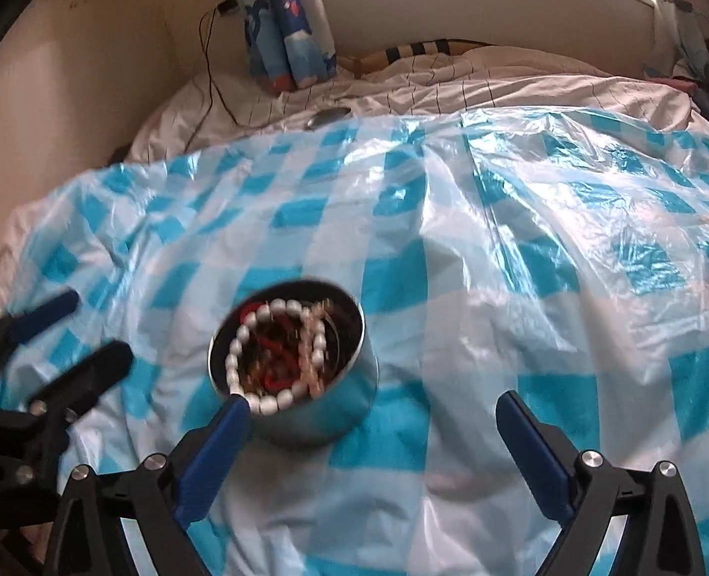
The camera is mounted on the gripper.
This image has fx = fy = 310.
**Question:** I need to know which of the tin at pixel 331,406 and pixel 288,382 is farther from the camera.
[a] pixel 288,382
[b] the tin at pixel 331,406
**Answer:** a

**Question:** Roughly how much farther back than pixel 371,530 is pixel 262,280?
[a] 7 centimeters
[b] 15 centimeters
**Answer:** b

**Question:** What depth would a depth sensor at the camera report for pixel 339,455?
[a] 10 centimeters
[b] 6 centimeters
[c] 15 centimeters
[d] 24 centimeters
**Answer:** c

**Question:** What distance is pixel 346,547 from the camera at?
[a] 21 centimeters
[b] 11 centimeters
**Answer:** b

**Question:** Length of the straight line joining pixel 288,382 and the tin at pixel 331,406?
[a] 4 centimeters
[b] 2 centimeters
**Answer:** a

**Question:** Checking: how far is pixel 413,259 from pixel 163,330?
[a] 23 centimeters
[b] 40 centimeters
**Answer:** a

